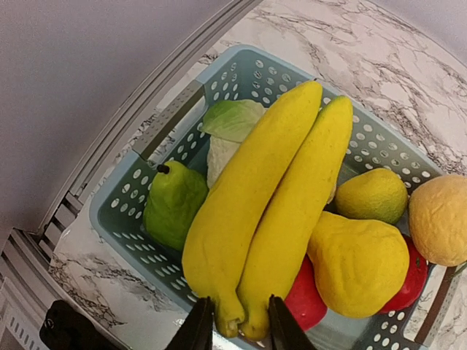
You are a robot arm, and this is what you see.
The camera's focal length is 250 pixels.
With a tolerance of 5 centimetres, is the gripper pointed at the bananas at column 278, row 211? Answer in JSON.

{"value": true}

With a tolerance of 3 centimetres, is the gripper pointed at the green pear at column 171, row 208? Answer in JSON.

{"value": false}

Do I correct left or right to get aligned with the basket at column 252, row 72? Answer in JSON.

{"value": "right"}

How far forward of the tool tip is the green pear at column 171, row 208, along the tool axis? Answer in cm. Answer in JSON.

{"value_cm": 8.5}

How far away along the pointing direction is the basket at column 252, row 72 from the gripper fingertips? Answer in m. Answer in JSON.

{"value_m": 0.196}

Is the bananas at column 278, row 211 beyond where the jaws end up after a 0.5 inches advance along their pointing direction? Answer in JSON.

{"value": true}

